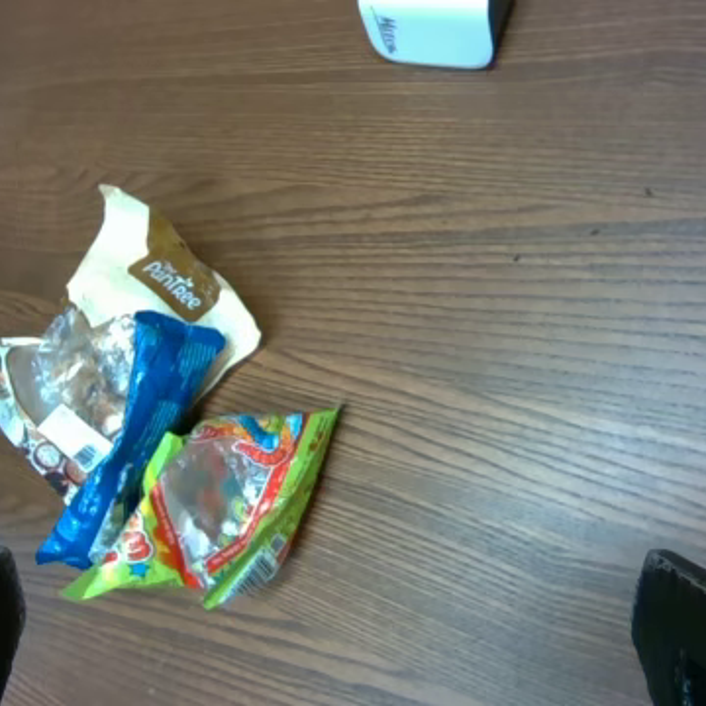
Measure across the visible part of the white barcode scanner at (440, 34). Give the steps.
Physical span ≈ 8.8 cm
Opposite edges: (369, 34), (501, 34)
Apparent span = 501 - 369 = 132 px
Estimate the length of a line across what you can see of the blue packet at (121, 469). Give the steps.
Physical span ≈ 18.7 cm
Opposite edges: (80, 568), (182, 323)
Apparent span = sqrt((182 - 80)^2 + (568 - 323)^2) = 265 px
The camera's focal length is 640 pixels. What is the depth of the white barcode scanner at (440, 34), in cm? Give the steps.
Distance = focal length * physical span / apparent span = 640 * 8.8 / 132 = 42.7 cm
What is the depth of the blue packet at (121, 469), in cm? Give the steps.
Distance = focal length * physical span / apparent span = 640 * 18.7 / 265 = 45.2 cm
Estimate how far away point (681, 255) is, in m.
0.346
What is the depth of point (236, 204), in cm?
48.7
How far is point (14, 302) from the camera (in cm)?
57.3
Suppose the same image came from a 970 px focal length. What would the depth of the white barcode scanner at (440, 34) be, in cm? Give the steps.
Distance = focal length * physical span / apparent span = 970 * 8.8 / 132 = 64.7 cm
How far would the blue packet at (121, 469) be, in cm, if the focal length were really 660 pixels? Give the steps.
Distance = focal length * physical span / apparent span = 660 * 18.7 / 265 = 46.6 cm
